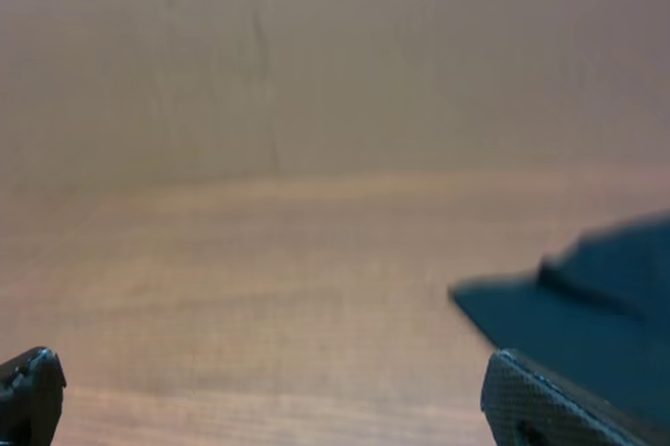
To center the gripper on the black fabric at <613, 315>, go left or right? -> right
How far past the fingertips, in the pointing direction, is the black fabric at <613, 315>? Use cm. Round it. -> 20
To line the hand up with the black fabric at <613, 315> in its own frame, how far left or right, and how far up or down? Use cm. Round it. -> 25 to the right, 14 down
